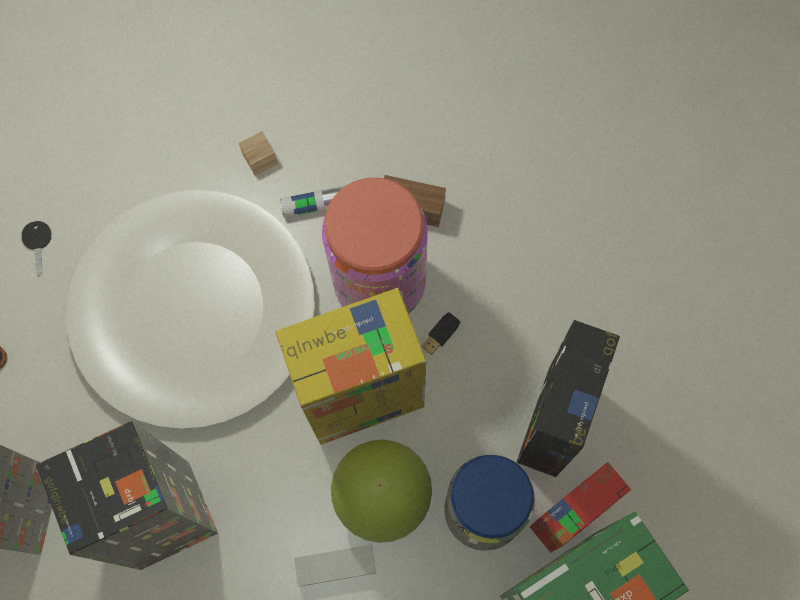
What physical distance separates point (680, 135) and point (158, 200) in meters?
0.49

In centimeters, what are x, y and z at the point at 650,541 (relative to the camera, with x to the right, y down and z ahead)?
(17.4, 16.8, 76.0)

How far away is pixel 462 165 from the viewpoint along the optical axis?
40.43 inches

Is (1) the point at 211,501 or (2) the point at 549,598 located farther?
(1) the point at 211,501

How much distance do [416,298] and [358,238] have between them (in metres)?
0.13

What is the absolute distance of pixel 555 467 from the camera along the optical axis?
89.9cm

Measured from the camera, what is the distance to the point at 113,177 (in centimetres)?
102.8

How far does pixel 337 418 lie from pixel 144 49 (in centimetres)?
43.9

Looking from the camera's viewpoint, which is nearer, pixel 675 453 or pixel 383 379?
pixel 383 379

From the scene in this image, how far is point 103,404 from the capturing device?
0.96 metres

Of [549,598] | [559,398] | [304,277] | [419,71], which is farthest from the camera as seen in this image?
[419,71]

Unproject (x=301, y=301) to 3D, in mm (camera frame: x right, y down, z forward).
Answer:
(-88, 1, 976)

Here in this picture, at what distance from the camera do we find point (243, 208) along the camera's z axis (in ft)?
3.29

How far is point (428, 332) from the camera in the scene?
98.0 cm

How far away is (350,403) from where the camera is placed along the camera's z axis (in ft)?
2.75

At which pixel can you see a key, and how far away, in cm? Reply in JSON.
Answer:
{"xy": [36, 240], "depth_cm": 100.8}

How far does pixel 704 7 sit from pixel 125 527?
0.74m

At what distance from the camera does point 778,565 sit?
91.8cm

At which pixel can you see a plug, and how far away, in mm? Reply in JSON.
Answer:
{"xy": [441, 332], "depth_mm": 971}
